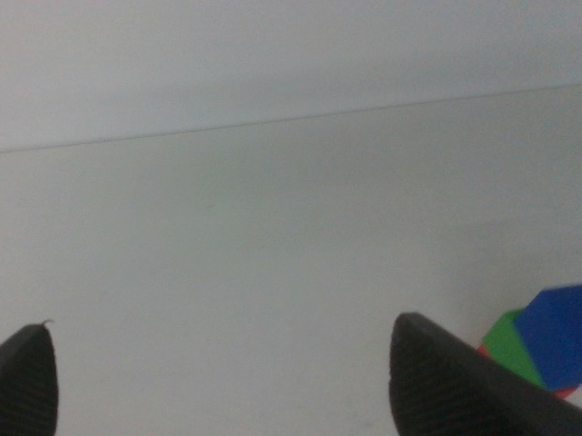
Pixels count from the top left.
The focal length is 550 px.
> can u tell if the blue cube is left or right of gripper
Tell me briefly.
Right, no doubt.
> What's the approach-axis offset to the blue cube from the fingertips? Tell me briefly.
Something like 19.8 centimeters.
